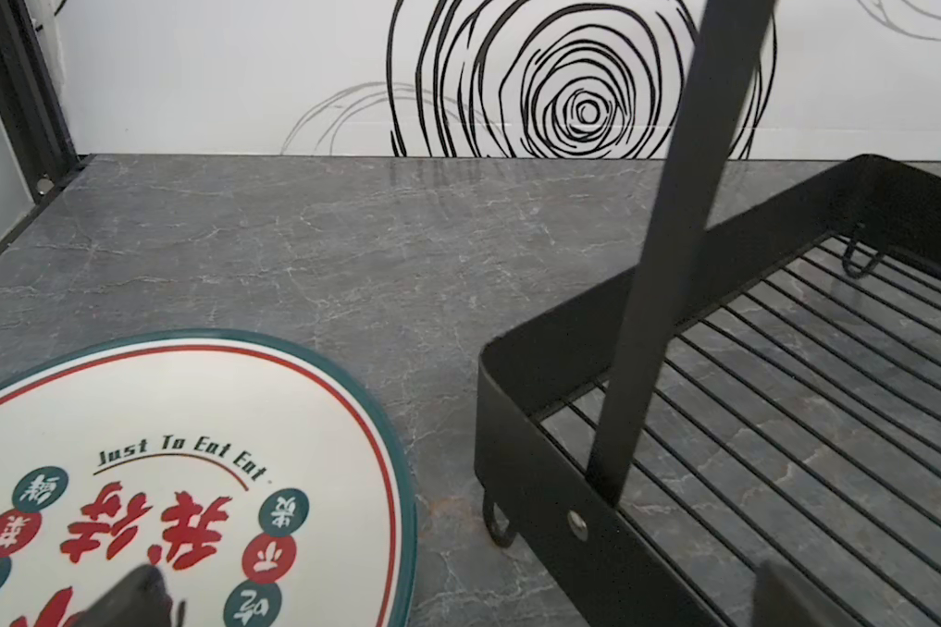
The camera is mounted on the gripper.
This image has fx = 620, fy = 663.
Counting only the direction the gripper points, the dish rack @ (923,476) is ahead of the jaw tips by twelve centimetres.
The lateral move that lines the hand up with the dish rack is nineteen centimetres to the right.
